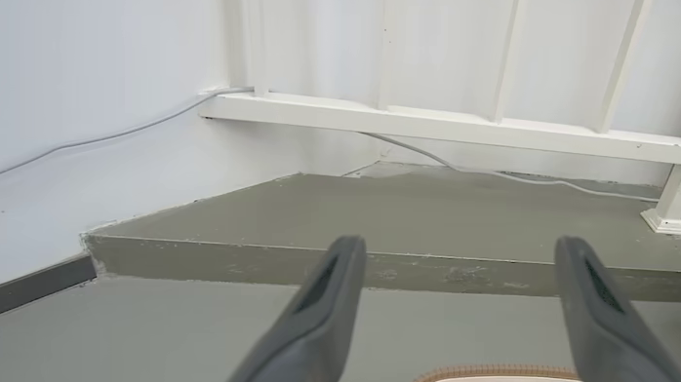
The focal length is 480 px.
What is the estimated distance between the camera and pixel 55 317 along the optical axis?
74.5 centimetres

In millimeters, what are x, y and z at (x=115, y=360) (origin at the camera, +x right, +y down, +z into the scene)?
(-294, 225, 677)

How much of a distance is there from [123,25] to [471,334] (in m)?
0.645

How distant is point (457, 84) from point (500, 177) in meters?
0.222

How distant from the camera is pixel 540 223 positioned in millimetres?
841

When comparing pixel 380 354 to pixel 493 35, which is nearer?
pixel 380 354

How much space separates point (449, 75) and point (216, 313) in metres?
0.647

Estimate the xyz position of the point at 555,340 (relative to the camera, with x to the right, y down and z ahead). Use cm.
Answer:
(33.3, 23.4, 68.0)

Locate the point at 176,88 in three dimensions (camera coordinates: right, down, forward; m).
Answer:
(-0.237, -0.151, 0.770)

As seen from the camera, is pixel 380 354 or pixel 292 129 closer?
pixel 380 354

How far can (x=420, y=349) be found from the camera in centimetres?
67.8

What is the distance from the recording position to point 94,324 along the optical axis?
0.733 m

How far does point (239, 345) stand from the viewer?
69.4cm

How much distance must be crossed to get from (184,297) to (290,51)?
43.9 cm

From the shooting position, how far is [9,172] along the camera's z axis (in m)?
0.688

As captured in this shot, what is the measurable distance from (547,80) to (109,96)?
79.7 cm

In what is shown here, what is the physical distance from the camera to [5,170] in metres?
0.680

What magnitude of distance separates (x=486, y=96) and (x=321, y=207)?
0.436 metres

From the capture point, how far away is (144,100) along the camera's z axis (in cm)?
75.1

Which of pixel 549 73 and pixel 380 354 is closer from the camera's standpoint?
pixel 380 354

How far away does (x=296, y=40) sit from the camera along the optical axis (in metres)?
0.857
